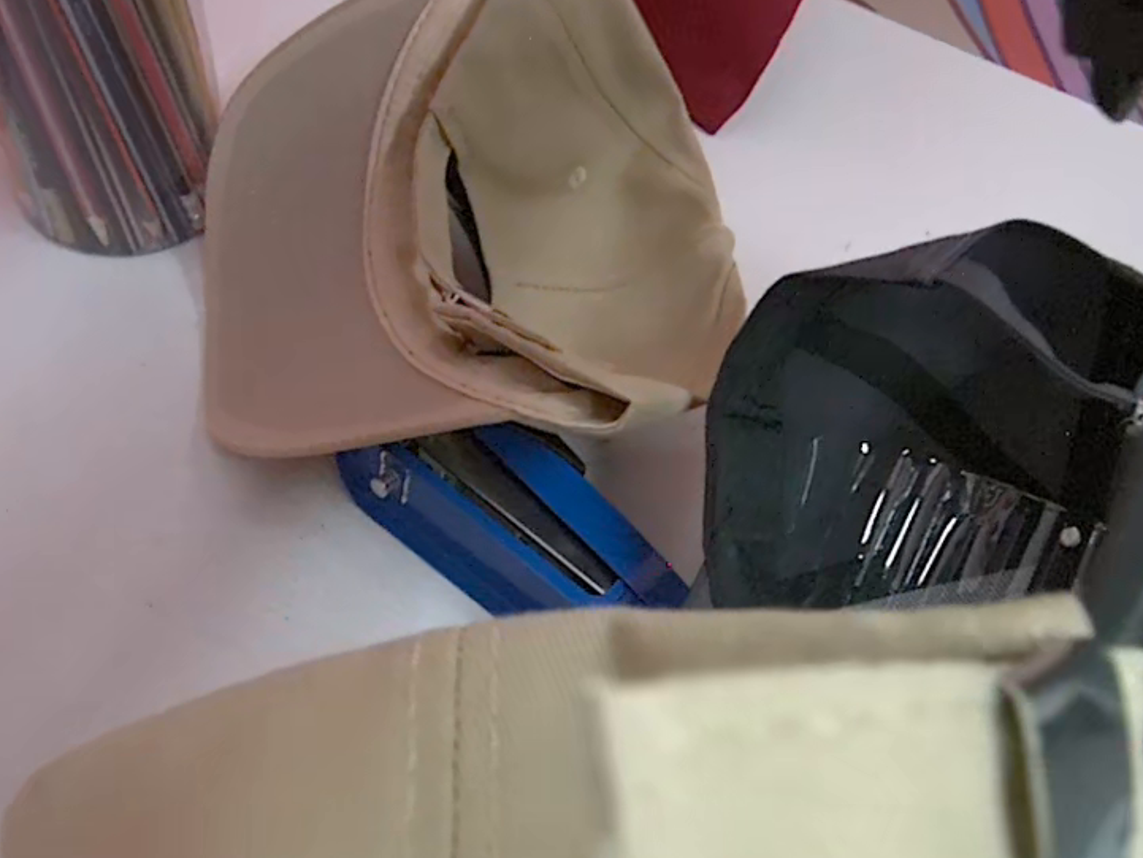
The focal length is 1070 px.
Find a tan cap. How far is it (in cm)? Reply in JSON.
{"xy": [489, 78], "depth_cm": 40.5}
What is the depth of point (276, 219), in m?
0.414
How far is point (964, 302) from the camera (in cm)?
30.2
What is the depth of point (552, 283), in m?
0.444
